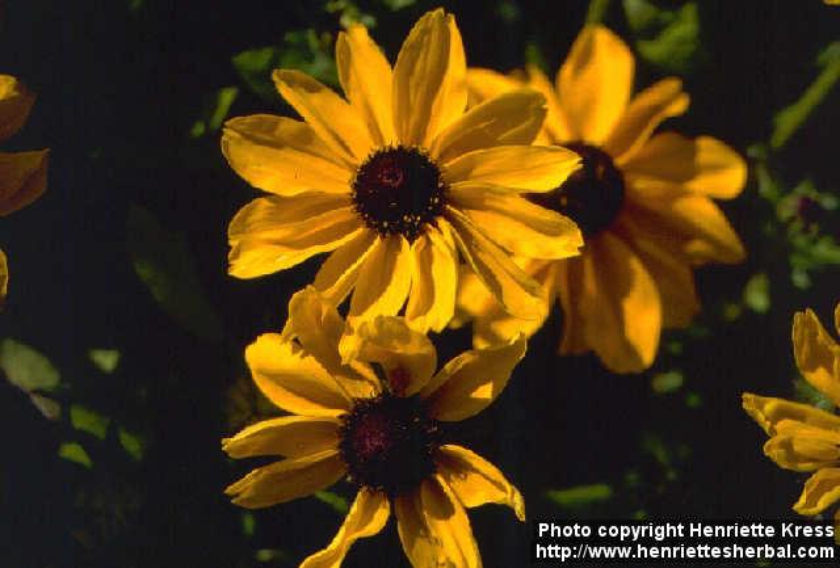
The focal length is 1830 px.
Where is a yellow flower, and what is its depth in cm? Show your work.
Pixel: (398, 182)
Endpoints: (227, 159), (576, 227)
Apparent size = √((576 - 227)² + (227 - 159)²) = 356 px
Actual size ≈ 7.2 cm
Depth = focal length · actual size / apparent size = 1830 · 7.2 / 356 = 37.0 cm
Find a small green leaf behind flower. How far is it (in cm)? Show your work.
Pixel: (171, 274)
Endpoints: (130, 207), (213, 341)
Apparent size = √((213 - 130)² + (341 - 207)²) = 158 px
Actual size ≈ 3.5 cm
Depth = focal length · actual size / apparent size = 1830 · 3.5 / 158 = 40.5 cm
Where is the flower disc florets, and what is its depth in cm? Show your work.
Pixel: (390, 444)
Endpoints: (383, 491), (397, 396)
Apparent size = √((397 - 383)² + (491 - 396)²) = 96 px
Actual size ≈ 2.0 cm
Depth = focal length · actual size / apparent size = 1830 · 2.0 / 96 = 38.1 cm
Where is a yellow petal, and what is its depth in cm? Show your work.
Pixel: (620, 306)
Endpoints: (604, 232), (633, 371)
Apparent size = √((633 - 604)² + (371 - 232)²) = 142 px
Actual size ≈ 3.0 cm
Depth = focal length · actual size / apparent size = 1830 · 3.0 / 142 = 38.7 cm
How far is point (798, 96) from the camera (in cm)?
40.6
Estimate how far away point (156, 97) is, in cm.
40.5
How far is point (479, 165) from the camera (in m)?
0.371
